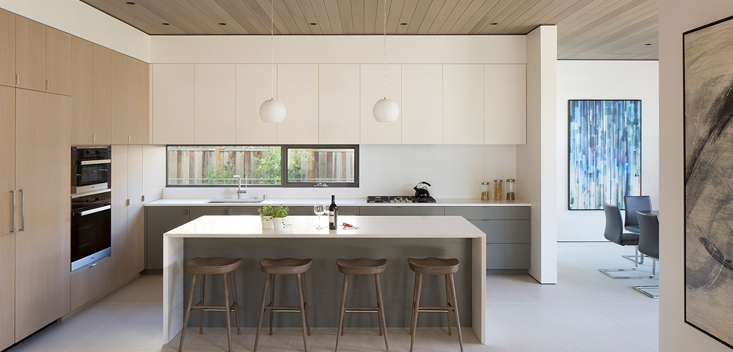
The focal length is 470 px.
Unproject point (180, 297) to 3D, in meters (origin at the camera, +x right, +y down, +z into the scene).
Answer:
(-1.51, 0.98, 3.83)

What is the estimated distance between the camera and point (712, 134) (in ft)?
7.45

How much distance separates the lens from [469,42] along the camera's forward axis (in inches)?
222

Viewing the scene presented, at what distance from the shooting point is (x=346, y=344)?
3566 millimetres

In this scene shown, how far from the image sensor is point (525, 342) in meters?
3.60

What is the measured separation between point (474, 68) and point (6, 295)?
4.97 metres

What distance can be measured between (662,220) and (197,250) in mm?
3357

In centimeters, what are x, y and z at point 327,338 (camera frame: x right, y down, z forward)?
(-30, 127, 366)

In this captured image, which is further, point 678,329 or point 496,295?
point 496,295

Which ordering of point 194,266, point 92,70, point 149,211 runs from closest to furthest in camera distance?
point 194,266 → point 92,70 → point 149,211

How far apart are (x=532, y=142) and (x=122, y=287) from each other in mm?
4833

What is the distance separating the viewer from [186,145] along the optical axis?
19.1 feet

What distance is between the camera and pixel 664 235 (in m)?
2.73

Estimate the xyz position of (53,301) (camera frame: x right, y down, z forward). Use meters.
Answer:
(-2.52, 1.01, 3.79)

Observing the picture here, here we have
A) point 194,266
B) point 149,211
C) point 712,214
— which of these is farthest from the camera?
point 149,211

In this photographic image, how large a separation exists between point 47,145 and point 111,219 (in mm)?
1253

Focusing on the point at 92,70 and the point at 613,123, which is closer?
the point at 92,70

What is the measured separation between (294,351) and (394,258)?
106cm

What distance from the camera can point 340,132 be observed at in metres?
5.71

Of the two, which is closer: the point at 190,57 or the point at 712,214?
the point at 712,214

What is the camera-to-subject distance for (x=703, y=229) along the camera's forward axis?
2334 millimetres

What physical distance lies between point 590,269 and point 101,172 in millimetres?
5569

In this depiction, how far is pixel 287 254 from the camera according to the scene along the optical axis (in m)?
3.88
